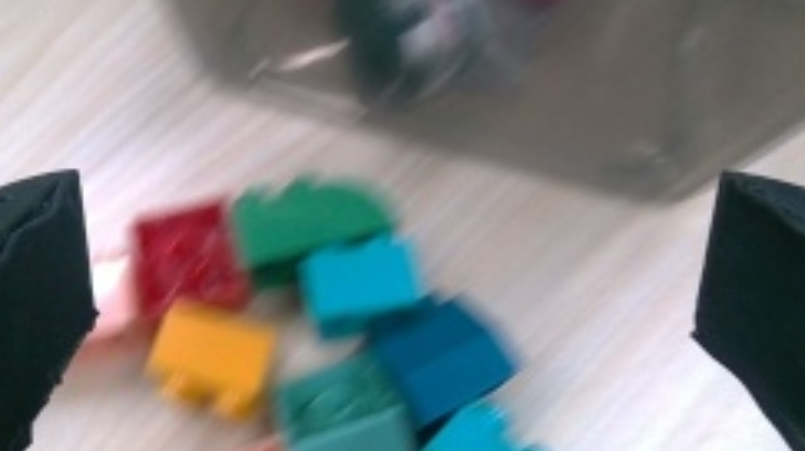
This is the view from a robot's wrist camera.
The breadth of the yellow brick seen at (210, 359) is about 32 mm.
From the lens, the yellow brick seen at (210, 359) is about 198 mm away.
